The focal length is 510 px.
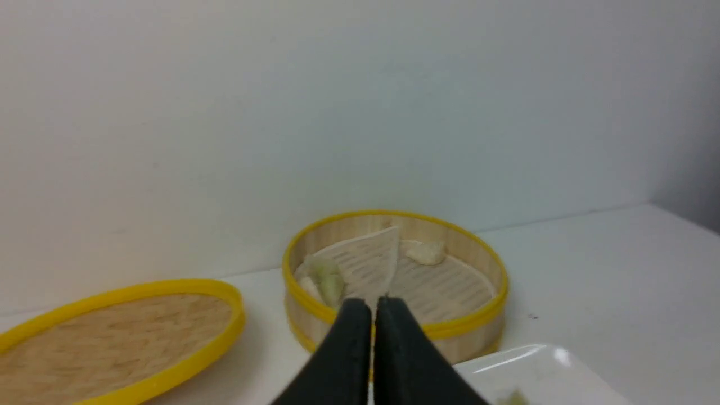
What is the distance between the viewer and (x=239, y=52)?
1.800 ft

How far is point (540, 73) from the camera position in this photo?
0.725 meters

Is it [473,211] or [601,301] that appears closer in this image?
[601,301]

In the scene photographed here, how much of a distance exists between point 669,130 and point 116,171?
867mm

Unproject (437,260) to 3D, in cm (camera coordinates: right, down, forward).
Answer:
(9.7, 6.7, 65.9)

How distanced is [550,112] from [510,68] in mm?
110

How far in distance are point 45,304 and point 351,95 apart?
43.0cm

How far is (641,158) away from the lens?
887 millimetres

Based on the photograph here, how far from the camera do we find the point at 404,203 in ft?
2.388

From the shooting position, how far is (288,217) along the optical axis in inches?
26.03

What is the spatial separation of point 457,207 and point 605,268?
0.755ft

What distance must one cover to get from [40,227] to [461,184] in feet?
1.757

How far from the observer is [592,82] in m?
0.769

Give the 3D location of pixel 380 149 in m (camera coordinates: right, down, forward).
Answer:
(0.024, -0.078, 0.674)

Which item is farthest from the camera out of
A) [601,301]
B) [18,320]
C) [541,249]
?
[541,249]

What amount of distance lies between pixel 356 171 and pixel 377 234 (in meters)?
0.097

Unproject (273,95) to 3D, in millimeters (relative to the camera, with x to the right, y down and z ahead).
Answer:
(-102, -130, 584)

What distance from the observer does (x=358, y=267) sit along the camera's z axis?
653 mm

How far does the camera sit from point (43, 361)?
1.561 ft

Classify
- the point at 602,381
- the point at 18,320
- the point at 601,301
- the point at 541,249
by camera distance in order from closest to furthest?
1. the point at 602,381
2. the point at 18,320
3. the point at 601,301
4. the point at 541,249

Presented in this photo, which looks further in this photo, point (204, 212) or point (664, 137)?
point (664, 137)

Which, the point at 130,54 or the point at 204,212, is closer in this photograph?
the point at 130,54

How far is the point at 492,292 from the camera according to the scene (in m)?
0.596
